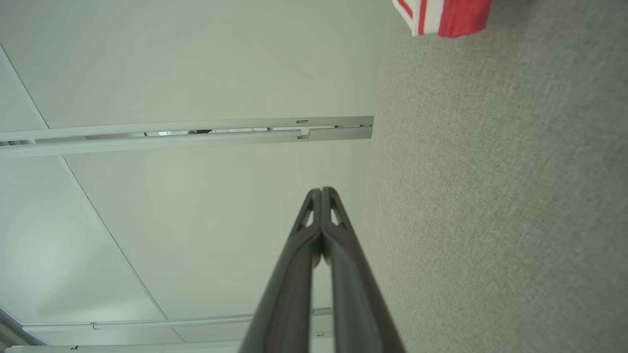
Between the spot at pixel [98, 154] and the spot at pixel [190, 328], the more distant from the lens is the spot at pixel [190, 328].
Between the spot at pixel [161, 35] and the spot at pixel [98, 154], the distance is 43 centimetres.
From the viewpoint of this photo, the spot at pixel [154, 269] is 101 centimetres away.
The depth at the spot at pixel [161, 35] is 58 centimetres.
Of the spot at pixel [114, 309] and the spot at pixel [86, 111], the one sitting further away is the spot at pixel [114, 309].
The depth of the spot at pixel [424, 145] is 23 centimetres.
From the spot at pixel [86, 111] to the spot at pixel [154, 269] it is 69 centimetres.
